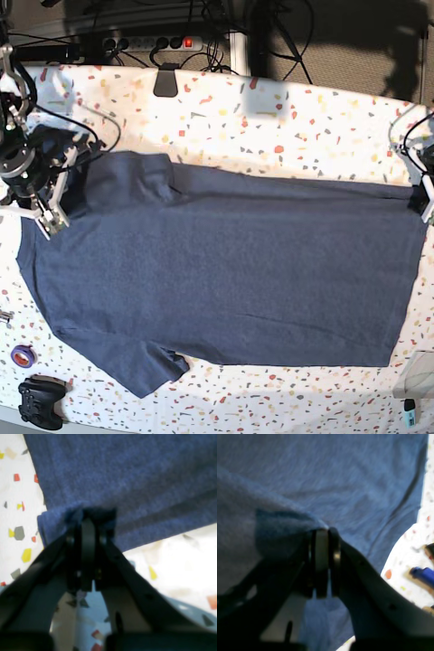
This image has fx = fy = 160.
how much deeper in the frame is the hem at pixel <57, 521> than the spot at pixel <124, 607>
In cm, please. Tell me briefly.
Close to 5.1 cm.
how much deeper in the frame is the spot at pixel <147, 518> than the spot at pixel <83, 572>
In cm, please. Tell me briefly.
Close to 2.9 cm.
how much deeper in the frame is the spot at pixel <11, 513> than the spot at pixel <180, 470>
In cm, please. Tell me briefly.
Close to 3.5 cm.
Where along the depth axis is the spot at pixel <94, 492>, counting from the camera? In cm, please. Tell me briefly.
13.1 cm from the camera.
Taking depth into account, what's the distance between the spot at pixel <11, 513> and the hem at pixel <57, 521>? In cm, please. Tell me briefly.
About 6.4 cm, straight-line.
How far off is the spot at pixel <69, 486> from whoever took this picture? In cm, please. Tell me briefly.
About 13.7 cm.
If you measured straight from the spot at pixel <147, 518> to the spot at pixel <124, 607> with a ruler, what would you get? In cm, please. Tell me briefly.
Roughly 7.2 cm.
